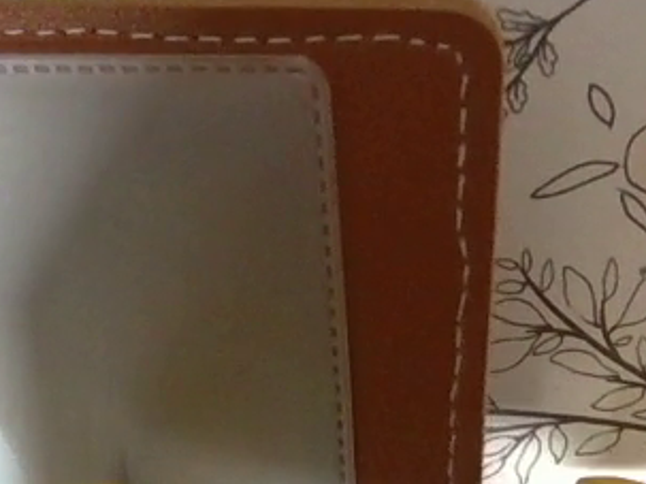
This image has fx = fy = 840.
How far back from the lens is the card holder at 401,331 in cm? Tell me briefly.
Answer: Along the camera's viewing axis, the card holder at 401,331 is 9.0 centimeters out.
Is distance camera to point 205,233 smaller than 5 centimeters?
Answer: No.
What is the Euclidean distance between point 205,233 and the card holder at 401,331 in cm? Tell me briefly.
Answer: The card holder at 401,331 lies at a distance from point 205,233 of about 2.3 centimeters.
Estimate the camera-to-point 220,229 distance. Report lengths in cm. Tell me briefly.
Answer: In camera coordinates, point 220,229 has a depth of 8.7 centimeters.
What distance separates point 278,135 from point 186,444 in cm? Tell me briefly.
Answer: Going straight from point 278,135 to point 186,444 covers 4.1 centimeters.
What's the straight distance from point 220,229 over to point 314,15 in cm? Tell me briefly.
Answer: Measured in 3D, the distance from point 220,229 to point 314,15 is 2.4 centimeters.
